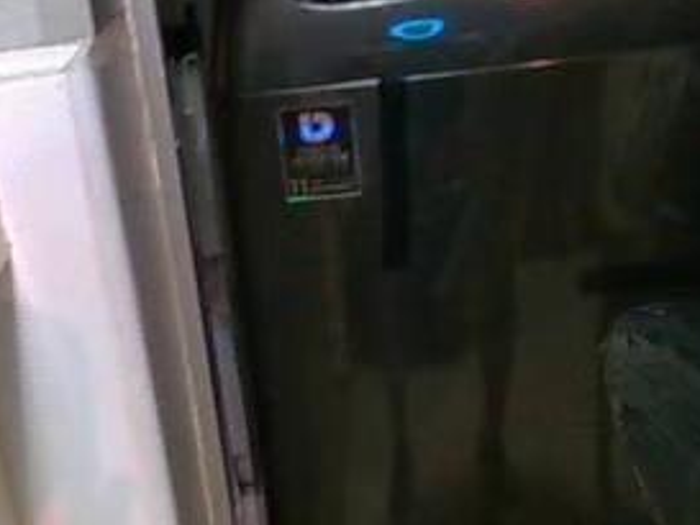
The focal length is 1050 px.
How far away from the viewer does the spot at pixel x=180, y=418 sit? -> About 59.8 cm.
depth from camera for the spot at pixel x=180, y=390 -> About 61.1 cm.
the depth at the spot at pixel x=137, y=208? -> About 53.7 cm.
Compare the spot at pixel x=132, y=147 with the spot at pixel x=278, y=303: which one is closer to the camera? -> The spot at pixel x=132, y=147.
